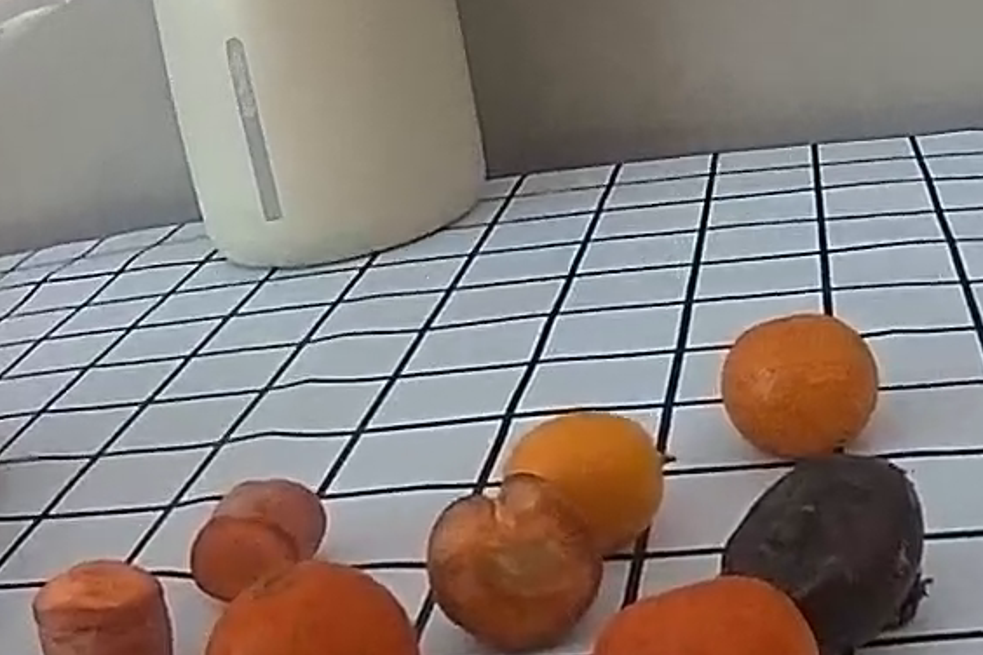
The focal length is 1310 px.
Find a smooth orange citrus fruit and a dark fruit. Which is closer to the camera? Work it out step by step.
Smooth orange citrus fruit: pixel (804, 373), depth ≈ 31.5 cm
Dark fruit: pixel (833, 530), depth ≈ 24.6 cm
Comparison: 24.6 < 31.5
Closer: dark fruit
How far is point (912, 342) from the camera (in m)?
0.382
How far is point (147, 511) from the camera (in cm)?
36.9
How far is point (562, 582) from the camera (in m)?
0.266
